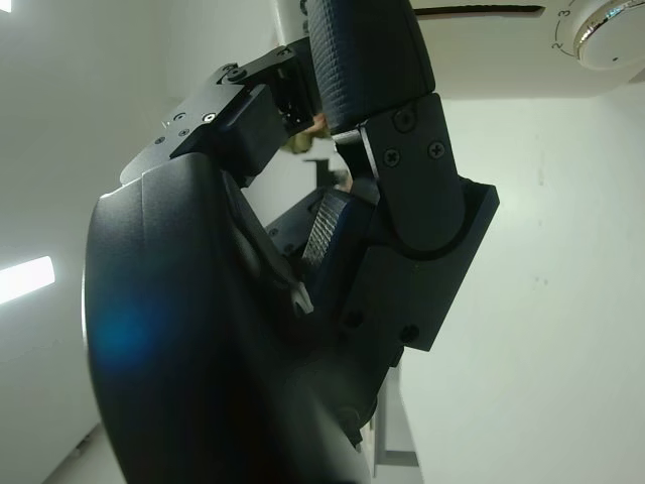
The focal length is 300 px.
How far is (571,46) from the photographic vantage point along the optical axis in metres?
0.120

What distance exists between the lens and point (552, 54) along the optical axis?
0.125 meters

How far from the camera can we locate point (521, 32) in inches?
4.61

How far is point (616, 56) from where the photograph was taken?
11.1 cm

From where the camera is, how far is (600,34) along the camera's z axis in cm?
10.3

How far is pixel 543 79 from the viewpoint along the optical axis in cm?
13.8

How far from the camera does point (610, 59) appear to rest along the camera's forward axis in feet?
0.367

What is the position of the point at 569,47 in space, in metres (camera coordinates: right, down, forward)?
(0.106, -0.077, 0.121)

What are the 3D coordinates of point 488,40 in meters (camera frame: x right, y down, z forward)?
(0.071, -0.079, 0.121)

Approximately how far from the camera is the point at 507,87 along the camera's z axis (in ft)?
0.474

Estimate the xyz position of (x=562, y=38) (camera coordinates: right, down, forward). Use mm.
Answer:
(100, -79, 118)

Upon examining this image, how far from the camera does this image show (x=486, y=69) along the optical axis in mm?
134
